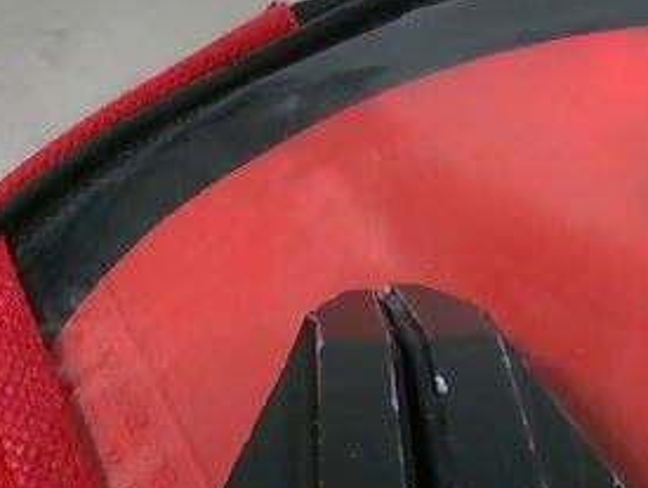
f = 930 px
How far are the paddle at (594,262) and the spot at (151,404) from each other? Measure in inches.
Close to 2.1 in.
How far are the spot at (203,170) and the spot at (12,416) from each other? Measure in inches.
Close to 1.6 in.
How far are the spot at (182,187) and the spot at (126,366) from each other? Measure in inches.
Close to 1.0 in.
